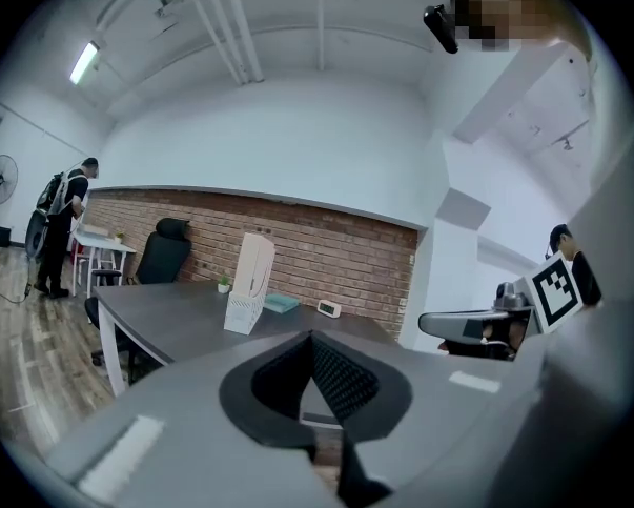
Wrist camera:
**Which one is farther, camera-wise: pixel x=352, y=120 or the file holder? Write 'none' for anything that's not in the picture.**
Pixel x=352, y=120, it's more distant.

**Can you tell how far pixel x=395, y=227 is from the camera?**
Maybe 1088 millimetres.

**Give me the range from the camera to pixel x=290, y=130.**
It's 1044 millimetres away.

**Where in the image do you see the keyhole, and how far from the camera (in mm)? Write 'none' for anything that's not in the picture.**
none

